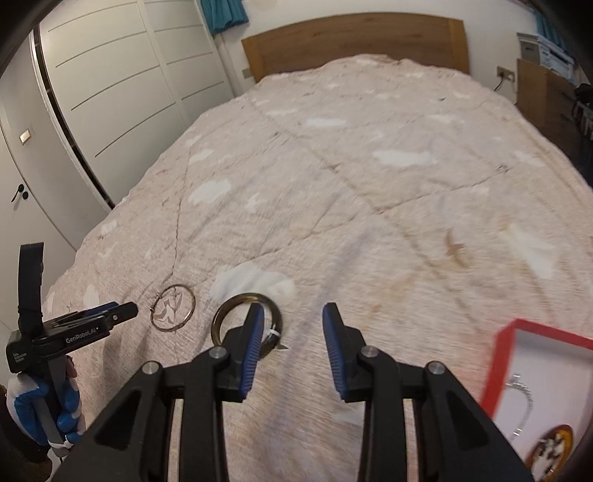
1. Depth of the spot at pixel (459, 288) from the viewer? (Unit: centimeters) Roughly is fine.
Roughly 18 cm.
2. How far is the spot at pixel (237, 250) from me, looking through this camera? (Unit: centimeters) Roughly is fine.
28 cm.
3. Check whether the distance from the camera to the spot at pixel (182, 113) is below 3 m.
yes
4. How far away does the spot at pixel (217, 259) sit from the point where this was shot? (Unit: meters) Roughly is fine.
Approximately 0.28 m.
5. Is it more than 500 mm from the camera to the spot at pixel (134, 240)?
no
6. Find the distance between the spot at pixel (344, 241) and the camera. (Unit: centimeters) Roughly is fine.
Looks like 25 cm.
